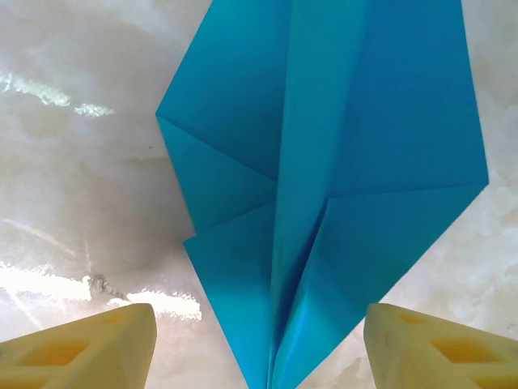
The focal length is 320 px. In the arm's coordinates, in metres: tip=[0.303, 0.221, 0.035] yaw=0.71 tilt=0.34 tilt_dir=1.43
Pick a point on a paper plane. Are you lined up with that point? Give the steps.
Paper plane: at (324, 162)
Spot straight below the gripper: (242, 277)
Offset right in the image: about 0.033 m
Offset up in the image: about 0.041 m
Image right, in the arm's axes = (cos(yaw), sin(yaw)) = (cos(0.71), sin(0.71)) = (0.758, 0.652)
Image up, in the arm's axes = (-sin(yaw), cos(yaw)) = (-0.652, 0.758)
Move = offset right * image right + offset up * image up = 0.033 * (0.758, 0.652) + 0.041 * (-0.652, 0.758) = (-0.002, 0.053) m
Goal = tip + move = (0.303, 0.221) + (-0.002, 0.053) = (0.301, 0.274) m
Distance to move = sqrt((-0.002)^2 + 0.053^2) = 0.053 m
Lined up (within 0.02 m)? 0.053 >= 0.02, so no
